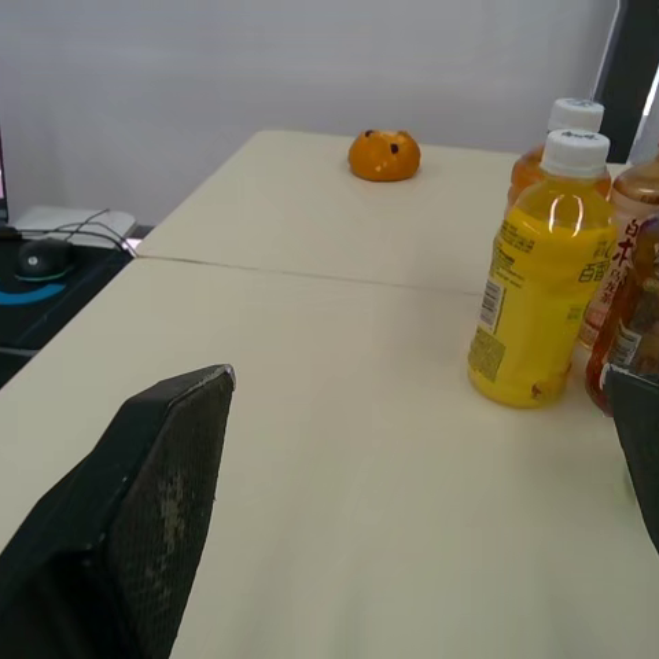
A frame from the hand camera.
Question: Tell me if the orange toy is wider than 12cm. Answer yes or no.
Answer: no

Question: Determine whether the cap at [574, 154] is narrower than 6.6cm. Answer yes or no.
Answer: yes

Question: Can you estimate how wide the yellow bottle at [553, 243] actually is, in cm? Digits only.
Answer: 5.6

Question: How long do you think the yellow bottle at [553, 243] is, in cm? Digits only.
Answer: 15.5

Question: Is it the yellow bottle at [553, 243] or the orange toy that's closer to the camera?
Answer: yellow bottle

Question: Guess how far the cap at [574, 154] is from the lens. Give it in cm. Digits only.
Answer: 25.9

